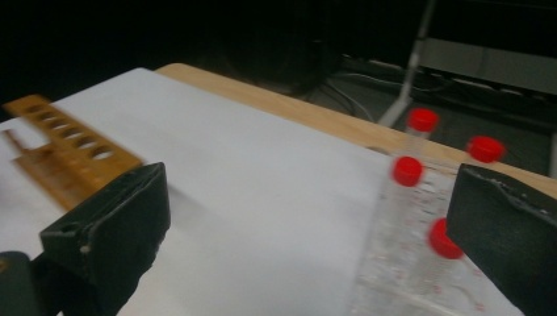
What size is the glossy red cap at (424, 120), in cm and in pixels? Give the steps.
Physical size ~ 2.2 cm
Endpoints: (409, 113), (434, 125)
Size in the image = sqrt((434 - 409)**2 + (125 - 113)**2) = 28 px
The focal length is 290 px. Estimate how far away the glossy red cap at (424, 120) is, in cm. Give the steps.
Distance from the camera = focal length * physical size / size in the image = 290 * 2.2 / 28 = 22.8 cm
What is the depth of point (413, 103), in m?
1.706
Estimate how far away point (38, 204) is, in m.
0.344
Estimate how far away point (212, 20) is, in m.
1.603
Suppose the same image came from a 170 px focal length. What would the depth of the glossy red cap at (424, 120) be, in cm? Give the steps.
Distance from the camera = focal length * physical size / size in the image = 170 * 2.2 / 28 = 13.4 cm
